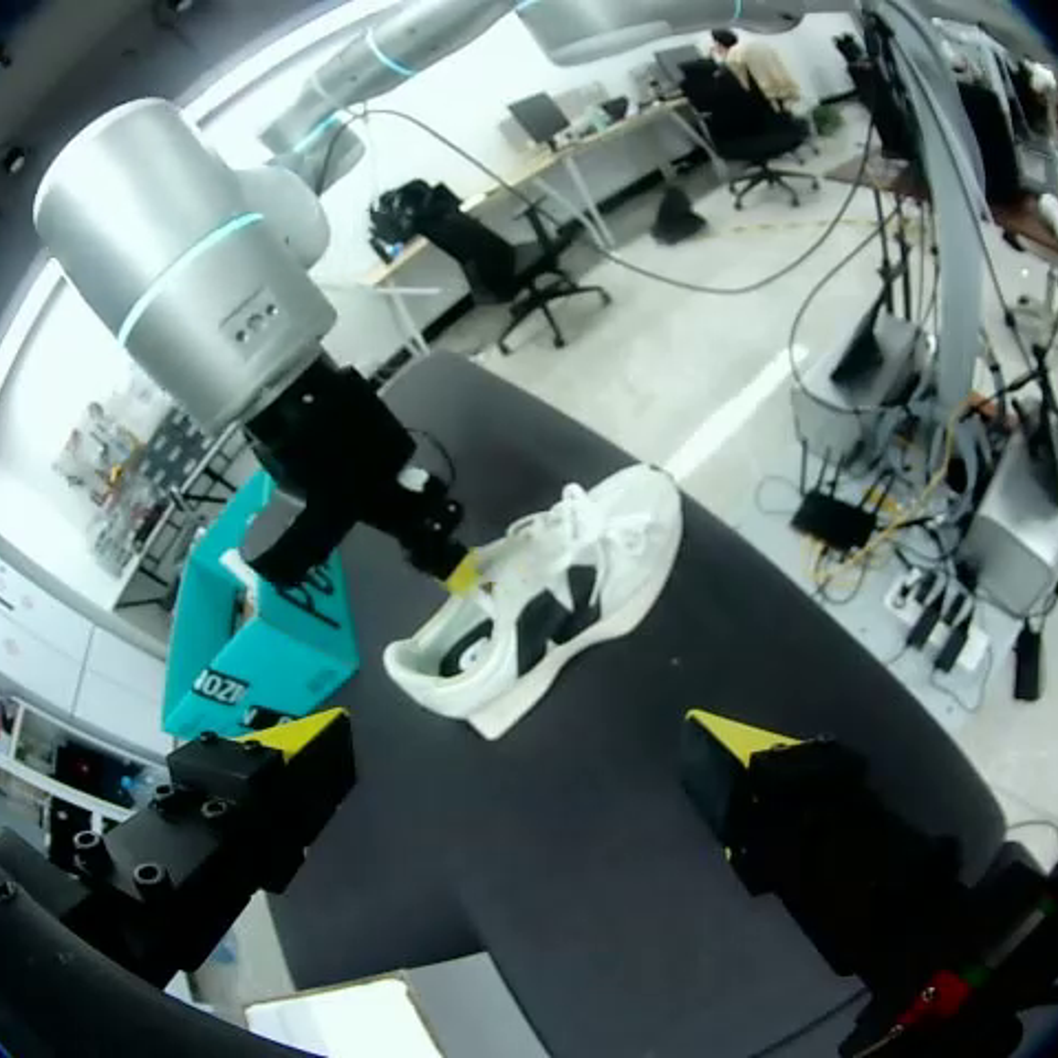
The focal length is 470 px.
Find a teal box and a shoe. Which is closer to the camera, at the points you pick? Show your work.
Teal box: pixel (265, 673), depth: about 48.0 cm
Shoe: pixel (578, 571), depth: about 36.4 cm
Depths: 36.4 < 48.0
Closer to the camera: shoe
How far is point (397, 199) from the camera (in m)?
1.621
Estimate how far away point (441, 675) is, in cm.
39.7
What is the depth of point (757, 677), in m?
0.307
